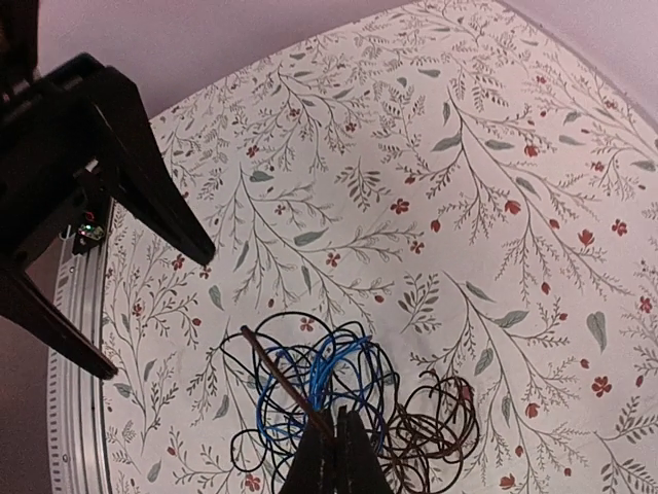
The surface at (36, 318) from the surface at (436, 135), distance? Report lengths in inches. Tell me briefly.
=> Around 14.4 inches.
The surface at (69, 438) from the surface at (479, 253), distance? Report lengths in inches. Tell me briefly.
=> Around 19.8 inches.
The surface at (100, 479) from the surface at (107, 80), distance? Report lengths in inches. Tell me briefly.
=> Around 15.7 inches.
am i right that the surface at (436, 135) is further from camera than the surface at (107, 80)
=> Yes.
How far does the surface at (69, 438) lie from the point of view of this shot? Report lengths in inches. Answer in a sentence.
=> I'd estimate 11.9 inches.
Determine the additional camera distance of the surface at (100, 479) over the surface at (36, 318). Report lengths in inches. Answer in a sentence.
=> The gap is 7.4 inches.
